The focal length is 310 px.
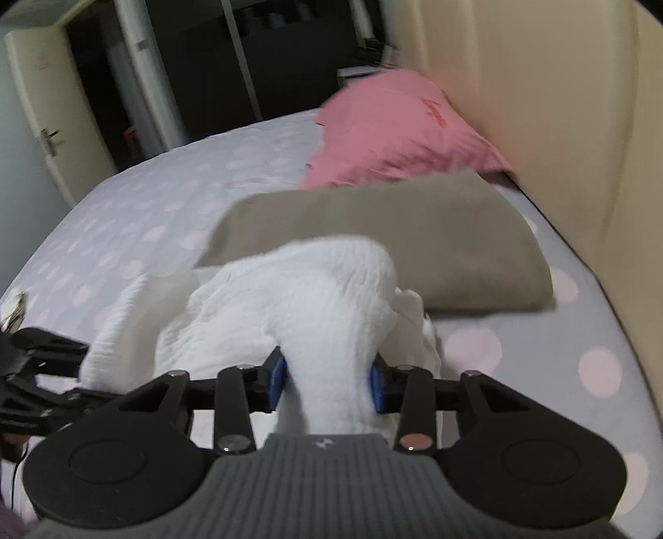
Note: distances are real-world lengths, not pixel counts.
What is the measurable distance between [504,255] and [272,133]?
111.8 centimetres

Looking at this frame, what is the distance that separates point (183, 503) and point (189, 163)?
1387mm

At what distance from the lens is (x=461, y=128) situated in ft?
1.924

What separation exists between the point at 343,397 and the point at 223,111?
2.458 metres

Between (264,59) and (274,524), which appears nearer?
(274,524)

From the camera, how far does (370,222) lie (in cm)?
44.9

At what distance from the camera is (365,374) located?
0.342ft

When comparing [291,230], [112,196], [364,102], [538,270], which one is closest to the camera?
[538,270]

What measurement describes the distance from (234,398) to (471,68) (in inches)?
33.52

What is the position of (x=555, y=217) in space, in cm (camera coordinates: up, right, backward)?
(11.1, 41.6, -44.8)

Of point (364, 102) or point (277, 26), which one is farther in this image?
point (277, 26)

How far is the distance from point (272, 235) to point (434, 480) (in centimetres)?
44.8

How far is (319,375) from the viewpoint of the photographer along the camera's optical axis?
106 millimetres

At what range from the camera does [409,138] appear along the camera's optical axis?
60.0cm

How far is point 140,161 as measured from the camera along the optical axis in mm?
3035

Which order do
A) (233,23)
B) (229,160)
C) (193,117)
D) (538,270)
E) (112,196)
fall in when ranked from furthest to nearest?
(193,117), (233,23), (112,196), (229,160), (538,270)

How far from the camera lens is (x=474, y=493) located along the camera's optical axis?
0.130ft

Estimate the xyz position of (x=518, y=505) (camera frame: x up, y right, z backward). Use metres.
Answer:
(-0.039, 0.032, -0.034)

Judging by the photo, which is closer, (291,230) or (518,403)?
(518,403)

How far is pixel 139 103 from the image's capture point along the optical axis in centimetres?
255.8

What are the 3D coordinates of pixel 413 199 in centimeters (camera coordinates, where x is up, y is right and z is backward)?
(12.5, 13.4, -46.9)

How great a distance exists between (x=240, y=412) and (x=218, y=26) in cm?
248.6

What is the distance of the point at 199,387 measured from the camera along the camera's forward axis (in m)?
0.083
